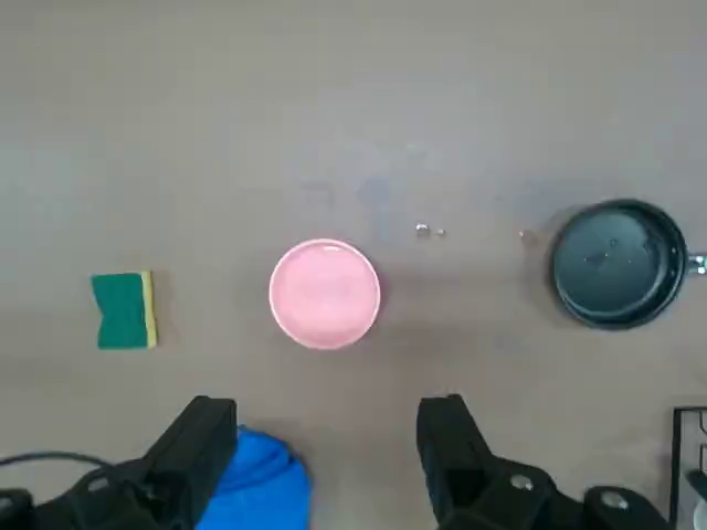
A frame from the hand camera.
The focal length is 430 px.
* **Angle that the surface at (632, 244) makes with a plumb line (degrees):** 90
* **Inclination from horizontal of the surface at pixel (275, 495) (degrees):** 14
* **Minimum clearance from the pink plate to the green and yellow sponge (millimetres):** 169
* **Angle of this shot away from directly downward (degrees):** 8
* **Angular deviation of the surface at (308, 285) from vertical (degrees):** 81
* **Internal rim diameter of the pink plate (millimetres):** 121
